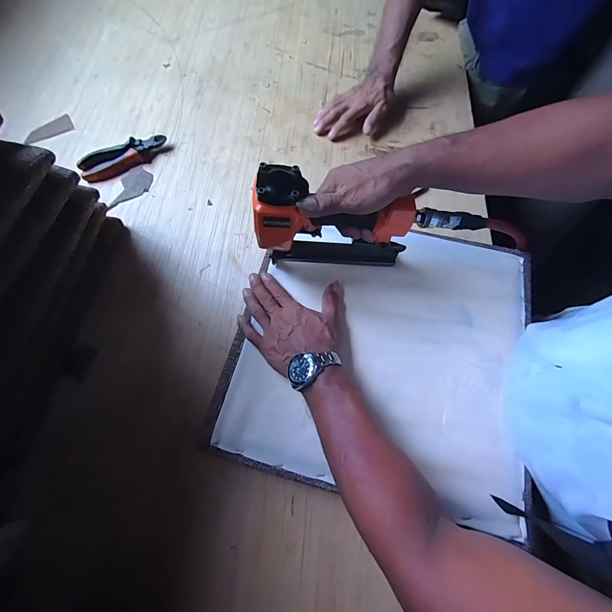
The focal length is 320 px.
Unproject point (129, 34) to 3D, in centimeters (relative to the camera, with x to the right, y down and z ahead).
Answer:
(-42.3, -65.2, 75.7)

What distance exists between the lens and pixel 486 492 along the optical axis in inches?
14.76

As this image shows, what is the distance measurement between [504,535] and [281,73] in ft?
2.97

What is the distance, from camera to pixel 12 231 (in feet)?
1.28

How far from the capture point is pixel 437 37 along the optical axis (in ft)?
2.50

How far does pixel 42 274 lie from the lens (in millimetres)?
430

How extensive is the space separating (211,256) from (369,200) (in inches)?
12.26

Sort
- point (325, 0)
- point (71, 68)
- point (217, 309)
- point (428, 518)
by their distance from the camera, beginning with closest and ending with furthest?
point (428, 518) → point (217, 309) → point (71, 68) → point (325, 0)

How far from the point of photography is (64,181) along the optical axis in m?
0.44

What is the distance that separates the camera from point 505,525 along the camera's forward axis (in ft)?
1.20

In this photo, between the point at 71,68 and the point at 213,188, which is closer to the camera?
the point at 213,188

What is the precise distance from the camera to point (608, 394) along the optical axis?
8.59 inches

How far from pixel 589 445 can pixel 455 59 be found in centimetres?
85.6

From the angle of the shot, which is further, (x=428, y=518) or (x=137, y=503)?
(x=137, y=503)

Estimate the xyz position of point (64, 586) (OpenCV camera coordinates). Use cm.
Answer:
(-25.1, 29.2, 32.8)

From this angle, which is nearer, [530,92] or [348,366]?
[348,366]

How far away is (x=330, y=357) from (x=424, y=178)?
0.23 m

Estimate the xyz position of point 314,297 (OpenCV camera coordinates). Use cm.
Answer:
(1.2, -1.4, 48.3)

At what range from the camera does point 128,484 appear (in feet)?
1.31

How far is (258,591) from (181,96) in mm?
882

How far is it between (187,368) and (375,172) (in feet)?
1.25

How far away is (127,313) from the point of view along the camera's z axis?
0.50 m

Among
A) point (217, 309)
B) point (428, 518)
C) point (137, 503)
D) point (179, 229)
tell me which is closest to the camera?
point (428, 518)
